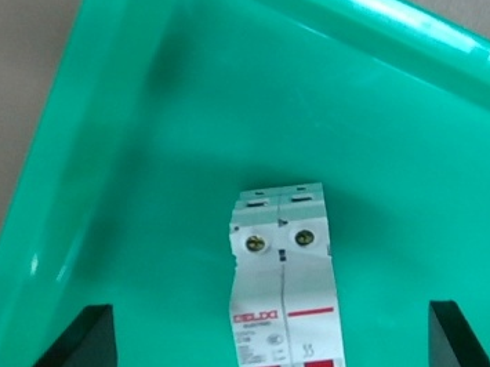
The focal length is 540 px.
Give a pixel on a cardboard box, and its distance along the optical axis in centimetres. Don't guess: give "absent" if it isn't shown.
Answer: absent
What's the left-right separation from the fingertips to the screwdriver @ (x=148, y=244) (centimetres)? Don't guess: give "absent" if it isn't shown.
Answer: absent
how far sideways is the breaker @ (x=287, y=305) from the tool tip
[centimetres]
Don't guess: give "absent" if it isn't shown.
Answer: 0.5 centimetres to the right
